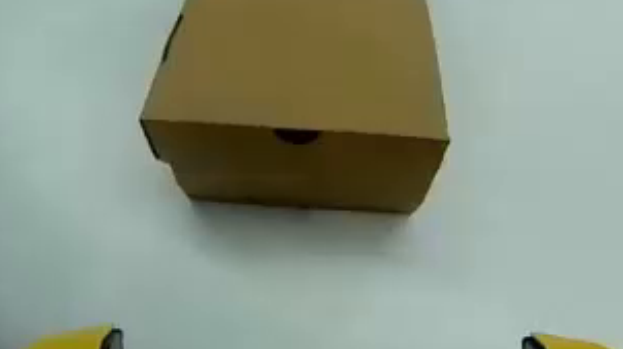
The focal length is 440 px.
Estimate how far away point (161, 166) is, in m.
0.301
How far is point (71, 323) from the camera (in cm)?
23.5
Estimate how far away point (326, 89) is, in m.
0.219
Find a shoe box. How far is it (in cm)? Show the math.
Position in the image: (308, 44)
Endpoints: (170, 36), (436, 53)
Size in pixels = sqrt((436 - 170)**2 + (53 - 36)**2) = 267 px
Physical size ~ 15.3 cm
Distance = focal length * physical size / size in pixels = 440 * 15.3 / 267 = 25.2 cm
